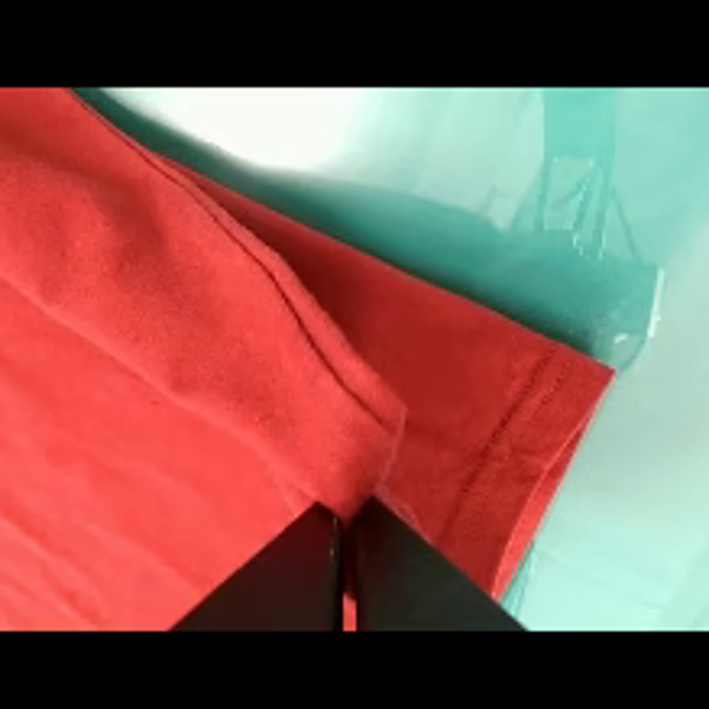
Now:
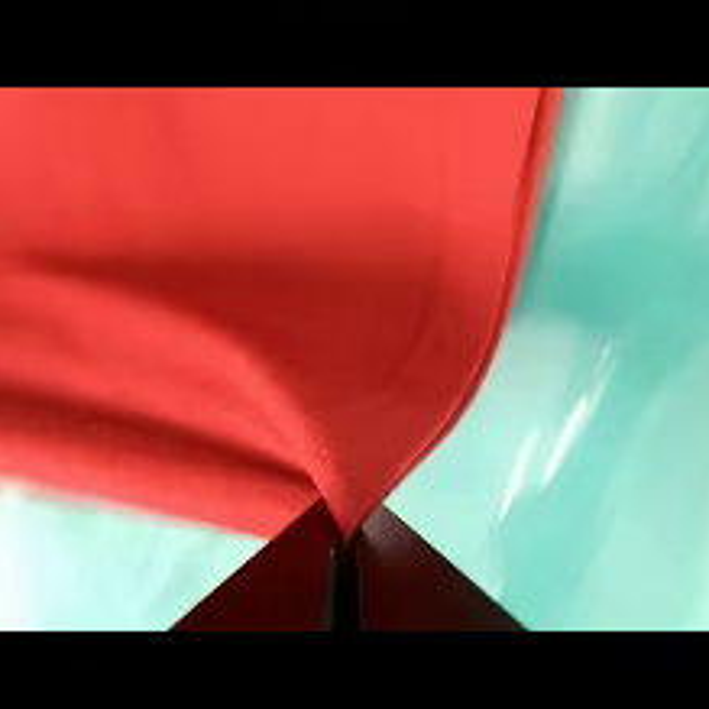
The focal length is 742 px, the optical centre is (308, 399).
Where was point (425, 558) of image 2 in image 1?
on the gripper
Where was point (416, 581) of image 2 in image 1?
on the gripper
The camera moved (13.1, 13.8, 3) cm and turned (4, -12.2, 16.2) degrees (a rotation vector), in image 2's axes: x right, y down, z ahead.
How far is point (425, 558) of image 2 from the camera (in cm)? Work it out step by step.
In image 1: it moves with the camera, so can't triangulate
Depth ≈ 13.1 cm
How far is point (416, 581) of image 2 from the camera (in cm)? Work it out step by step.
In image 1: it moves with the camera, so can't triangulate
Depth ≈ 12.1 cm
